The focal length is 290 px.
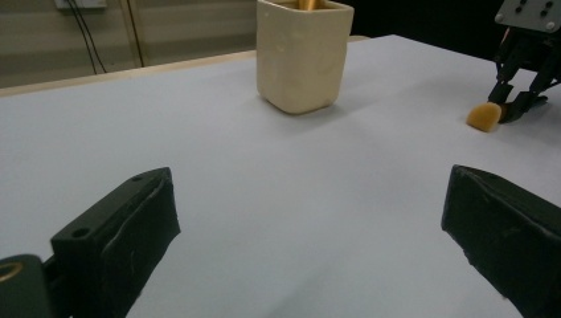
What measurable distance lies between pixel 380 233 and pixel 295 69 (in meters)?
0.177

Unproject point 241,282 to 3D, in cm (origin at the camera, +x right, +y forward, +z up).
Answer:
(-2.2, 16.1, -7.0)

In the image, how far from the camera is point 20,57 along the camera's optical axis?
1.087 meters

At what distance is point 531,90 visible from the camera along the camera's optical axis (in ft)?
1.051

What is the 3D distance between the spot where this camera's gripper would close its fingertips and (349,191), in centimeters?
12.5

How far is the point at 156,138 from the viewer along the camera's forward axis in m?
0.274

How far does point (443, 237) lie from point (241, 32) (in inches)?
66.99

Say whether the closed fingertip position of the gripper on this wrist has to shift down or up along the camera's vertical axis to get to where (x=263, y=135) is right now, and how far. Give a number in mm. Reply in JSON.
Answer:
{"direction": "up", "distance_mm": 31}

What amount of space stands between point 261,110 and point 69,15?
124.0cm

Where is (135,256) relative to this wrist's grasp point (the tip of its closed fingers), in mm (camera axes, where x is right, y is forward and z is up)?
(-46, -43, -17)

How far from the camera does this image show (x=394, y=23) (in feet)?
3.851

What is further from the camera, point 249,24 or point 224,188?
point 249,24

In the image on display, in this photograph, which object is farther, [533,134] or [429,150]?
[533,134]

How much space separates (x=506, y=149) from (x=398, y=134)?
110mm

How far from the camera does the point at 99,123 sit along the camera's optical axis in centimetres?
28.9

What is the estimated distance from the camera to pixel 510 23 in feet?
1.028

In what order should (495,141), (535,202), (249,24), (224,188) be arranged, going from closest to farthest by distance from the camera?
(535,202) < (224,188) < (495,141) < (249,24)

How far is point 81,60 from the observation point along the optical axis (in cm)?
121.1

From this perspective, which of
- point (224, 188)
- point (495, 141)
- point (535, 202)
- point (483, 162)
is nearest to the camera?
point (535, 202)

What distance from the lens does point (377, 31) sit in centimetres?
127.0

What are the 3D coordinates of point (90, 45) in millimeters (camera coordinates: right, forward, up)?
(-809, 1210, 481)

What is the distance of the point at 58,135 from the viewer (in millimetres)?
268

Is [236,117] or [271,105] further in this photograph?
[271,105]

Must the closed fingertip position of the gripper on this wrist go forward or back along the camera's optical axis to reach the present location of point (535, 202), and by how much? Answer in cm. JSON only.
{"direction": "back", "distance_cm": 4.4}

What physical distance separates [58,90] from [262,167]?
11.26 inches

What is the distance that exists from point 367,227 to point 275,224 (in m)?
0.064

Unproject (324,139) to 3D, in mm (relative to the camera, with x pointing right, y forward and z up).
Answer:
(44, 290, 19)
